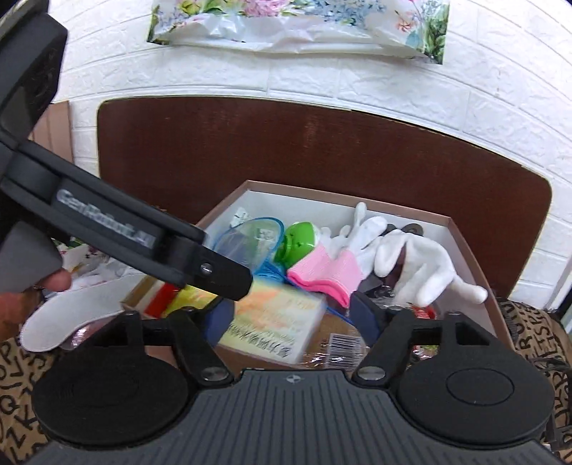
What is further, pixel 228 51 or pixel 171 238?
pixel 228 51

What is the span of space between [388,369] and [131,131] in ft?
1.68

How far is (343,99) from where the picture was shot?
13.18 inches

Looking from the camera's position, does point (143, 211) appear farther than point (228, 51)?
No

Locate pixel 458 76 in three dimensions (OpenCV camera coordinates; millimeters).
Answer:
(234, -224, 279)

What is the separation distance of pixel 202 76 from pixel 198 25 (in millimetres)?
87

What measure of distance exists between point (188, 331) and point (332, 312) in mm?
147

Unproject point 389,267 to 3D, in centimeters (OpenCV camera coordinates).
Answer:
(9.4, 3.4, 25.3)

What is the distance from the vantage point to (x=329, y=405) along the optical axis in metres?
0.05

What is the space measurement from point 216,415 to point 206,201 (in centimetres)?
40.8

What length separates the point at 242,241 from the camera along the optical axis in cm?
26.6

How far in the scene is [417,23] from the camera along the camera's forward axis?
8.64 inches

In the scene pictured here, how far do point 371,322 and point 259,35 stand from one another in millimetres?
374

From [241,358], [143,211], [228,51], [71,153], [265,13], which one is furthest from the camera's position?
[71,153]

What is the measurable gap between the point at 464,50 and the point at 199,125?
0.42 metres

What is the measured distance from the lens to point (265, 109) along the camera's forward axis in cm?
33.7

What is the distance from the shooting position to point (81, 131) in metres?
0.43

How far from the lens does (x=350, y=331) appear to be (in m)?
0.19

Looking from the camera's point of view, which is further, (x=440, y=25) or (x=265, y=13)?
(x=265, y=13)

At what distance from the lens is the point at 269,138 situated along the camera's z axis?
1.156 ft

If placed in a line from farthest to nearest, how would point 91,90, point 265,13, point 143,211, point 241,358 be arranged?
point 91,90
point 265,13
point 241,358
point 143,211

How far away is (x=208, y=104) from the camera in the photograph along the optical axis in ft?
1.15

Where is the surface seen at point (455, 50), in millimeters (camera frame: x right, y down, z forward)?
(230, -260, 262)
